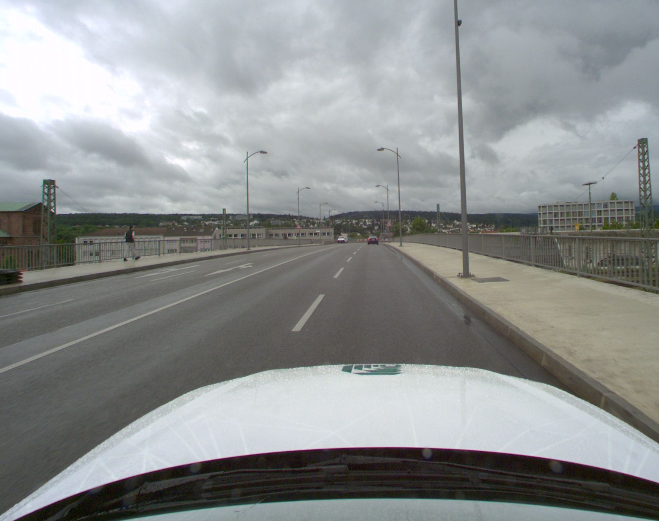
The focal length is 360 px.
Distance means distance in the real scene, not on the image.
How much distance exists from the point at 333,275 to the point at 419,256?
673cm

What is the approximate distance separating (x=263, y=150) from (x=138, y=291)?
2388 centimetres

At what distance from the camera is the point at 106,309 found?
8.26m

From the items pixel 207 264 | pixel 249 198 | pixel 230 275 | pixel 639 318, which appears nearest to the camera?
pixel 639 318

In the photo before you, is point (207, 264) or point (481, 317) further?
point (207, 264)

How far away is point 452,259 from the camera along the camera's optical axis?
1500 centimetres

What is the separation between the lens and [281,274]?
1278cm

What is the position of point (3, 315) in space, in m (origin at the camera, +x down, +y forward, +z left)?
(1.07, 8.38, 6.64)

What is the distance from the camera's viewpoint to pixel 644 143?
785 inches

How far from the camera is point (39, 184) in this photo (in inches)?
955

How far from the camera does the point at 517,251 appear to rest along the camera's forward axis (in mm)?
11740

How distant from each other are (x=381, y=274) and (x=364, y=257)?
7428 millimetres

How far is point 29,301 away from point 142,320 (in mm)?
4852

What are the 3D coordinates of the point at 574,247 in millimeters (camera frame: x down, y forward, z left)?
(-281, 8205, -5938)

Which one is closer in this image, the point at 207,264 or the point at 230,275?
the point at 230,275

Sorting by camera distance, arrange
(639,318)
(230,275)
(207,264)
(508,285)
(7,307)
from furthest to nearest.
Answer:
1. (207,264)
2. (230,275)
3. (7,307)
4. (508,285)
5. (639,318)

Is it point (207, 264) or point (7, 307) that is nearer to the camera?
point (7, 307)

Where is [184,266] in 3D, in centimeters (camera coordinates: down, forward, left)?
(19, 1745, 651)

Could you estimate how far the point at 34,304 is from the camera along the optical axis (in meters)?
9.44

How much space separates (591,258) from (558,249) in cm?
145

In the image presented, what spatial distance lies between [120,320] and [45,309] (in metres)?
2.75

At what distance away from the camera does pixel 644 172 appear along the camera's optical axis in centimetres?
2040

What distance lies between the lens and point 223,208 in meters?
73.0
